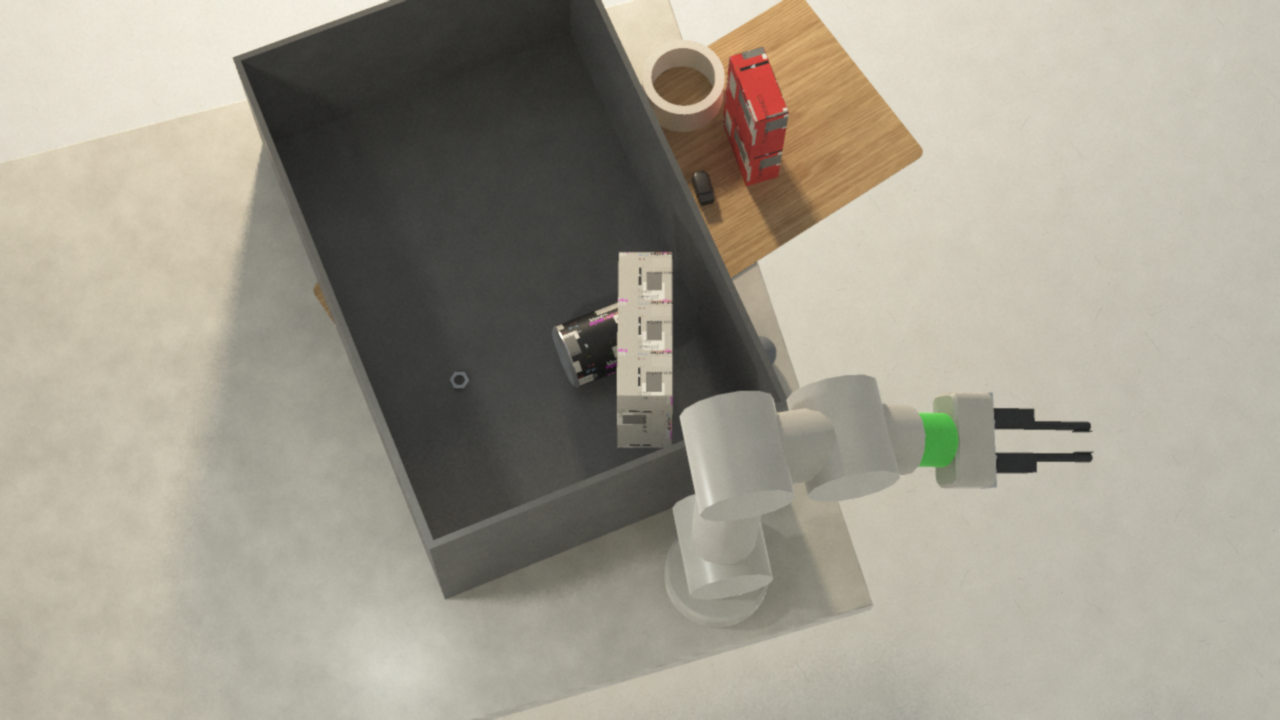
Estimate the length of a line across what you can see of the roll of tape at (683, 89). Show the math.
Physical size ≈ 10.9 cm
Edges: (683, 40), (683, 131)
Size in pixels = 131 - 40 = 91 px
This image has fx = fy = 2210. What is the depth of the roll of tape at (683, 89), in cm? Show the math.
Depth = focal length × physical size / size in pixels = 2210 × 10.9 / 91 = 264.7 cm
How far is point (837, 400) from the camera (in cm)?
204.0
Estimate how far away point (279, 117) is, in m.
2.56
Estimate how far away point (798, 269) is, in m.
3.27
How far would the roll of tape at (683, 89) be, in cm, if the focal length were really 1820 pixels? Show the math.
Depth = focal length × physical size / size in pixels = 1820 × 10.9 / 91 = 218.0 cm
